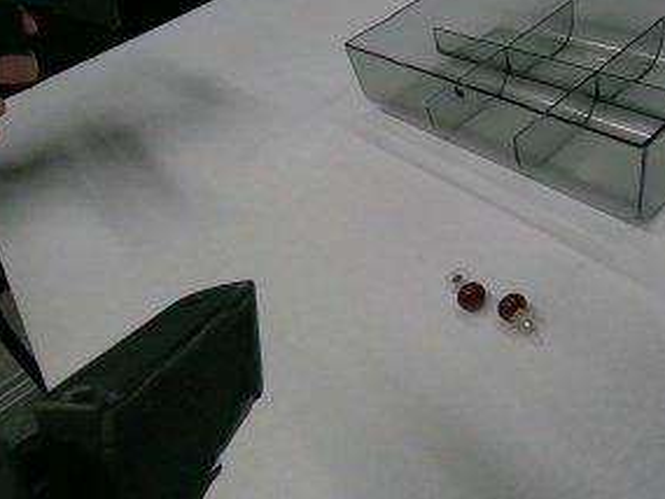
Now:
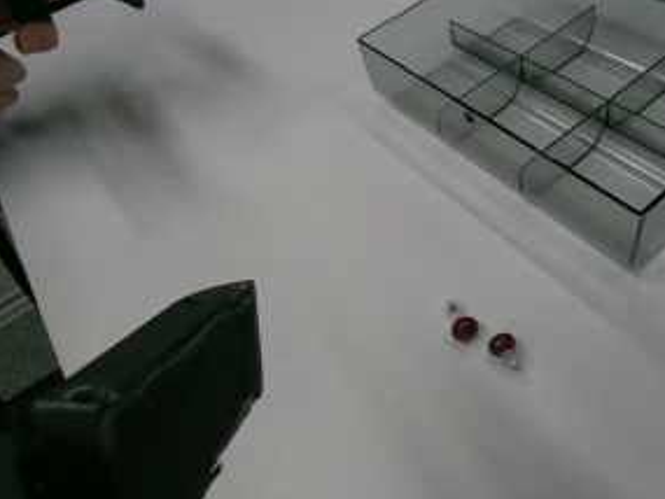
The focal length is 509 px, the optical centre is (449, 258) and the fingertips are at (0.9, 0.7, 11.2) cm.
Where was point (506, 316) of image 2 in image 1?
[514, 280]
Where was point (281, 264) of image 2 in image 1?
[278, 262]
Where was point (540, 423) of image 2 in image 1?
[560, 380]
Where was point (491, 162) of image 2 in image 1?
[485, 145]
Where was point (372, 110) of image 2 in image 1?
[364, 118]
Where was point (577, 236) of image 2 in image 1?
[580, 202]
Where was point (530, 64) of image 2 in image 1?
[517, 53]
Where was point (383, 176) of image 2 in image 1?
[379, 173]
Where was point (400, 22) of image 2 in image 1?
[389, 25]
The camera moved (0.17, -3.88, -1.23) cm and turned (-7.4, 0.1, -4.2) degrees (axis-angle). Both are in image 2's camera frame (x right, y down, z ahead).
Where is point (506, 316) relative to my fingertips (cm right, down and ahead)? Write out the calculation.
Same point in image 1: (514, 280)
Lens distortion: small
With the camera's turn undone = (514, 280) rotated by (7.4, -0.1, 4.2) degrees = (514, 219)
Disparity in y = 219 - 316 = -97 px
Pixels from centre = 219 - 258 = -39 px
Depth = (focal length * move down - pixels from centre * move ahead) / disparity = (509 * (-3.88) - (-39) * (-1.23)) / (-97) = (-1974.92 - 47.97) / (-97) = -2022.89 / (-97) = 20.9 cm
Right of the camera = (x - centre x) * depth / focal length = (506 - 449) * 20.9 / 509 = 2.3 cm
Down from the camera = (y - centre y) * depth / focal length = (316 - 258) * 20.9 / 509 = 2.4 cm
Offset = (right, down, depth) - fingertips = (2.3, 2.4, 20.9) - (0.9, 0.7, 11.2) = (1.4, 1.7, 9.7) cm
Would the fingertips close on that exact spot? no
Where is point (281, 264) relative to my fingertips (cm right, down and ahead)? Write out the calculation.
Same point in image 1: (278, 262)
Lens distortion: small
With the camera's turn undone = (278, 262) rotated by (7.4, -0.1, 4.2) degrees = (278, 183)
Disparity in y = 183 - 264 = -81 px
Pixels from centre = 183 - 258 = -75 px
Depth = (focal length * move down - pixels from centre * move ahead) / disparity = (509 * (-3.88) - (-75) * (-1.23)) / (-81) = (-1974.92 - 92.25) / (-81) = -2067.17 / (-81) = 25.5 cm
Right of the camera = (x - centre x) * depth / focal length = (281 - 449) * 25.5 / 509 = -8.4 cm
Down from the camera = (y - centre y) * depth / focal length = (264 - 258) * 25.5 / 509 = 0.3 cm
Offset = (right, down, depth) - fingertips = (-8.4, 0.3, 25.5) - (0.9, 0.7, 11.2) = (-9.3, -0.4, 14.3) cm
Would the fingertips close on that exact spot? no
